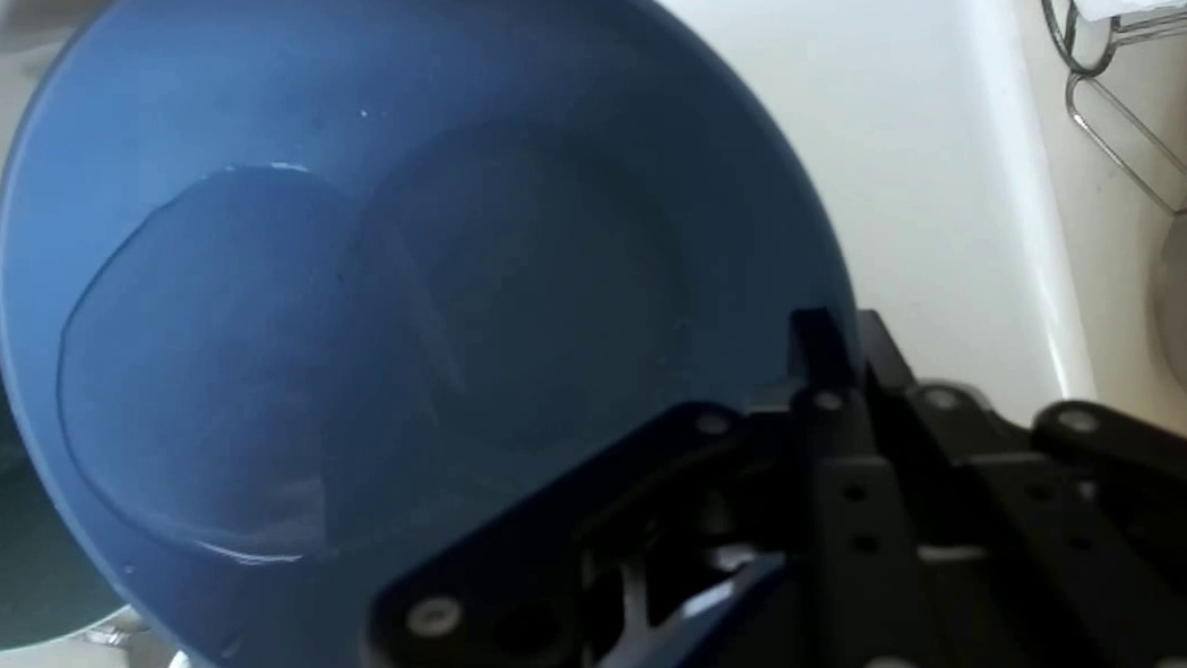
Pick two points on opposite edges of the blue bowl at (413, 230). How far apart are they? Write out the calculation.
Real size ≈ 15.1 cm
Opposite edges: (36, 464), (687, 30)
Size in pixels = sqrt((687 - 36)^2 + (464 - 30)^2) = 782 px
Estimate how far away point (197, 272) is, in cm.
18.6
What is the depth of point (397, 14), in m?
0.172
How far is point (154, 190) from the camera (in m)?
0.179
